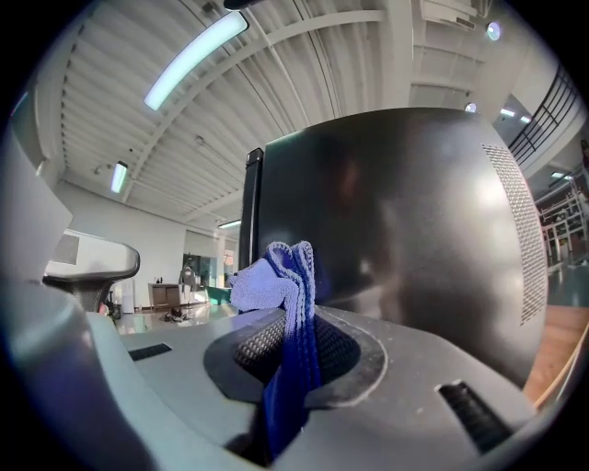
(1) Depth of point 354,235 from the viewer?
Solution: Approximately 100 mm.
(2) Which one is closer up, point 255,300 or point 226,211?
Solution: Point 255,300.
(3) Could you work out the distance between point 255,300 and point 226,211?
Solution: Approximately 4229 mm.
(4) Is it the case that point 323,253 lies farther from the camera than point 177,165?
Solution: No.
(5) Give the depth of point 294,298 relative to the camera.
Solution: Approximately 87 mm.
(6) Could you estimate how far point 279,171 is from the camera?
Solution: Approximately 142 mm.
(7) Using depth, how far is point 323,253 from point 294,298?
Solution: Approximately 40 mm.
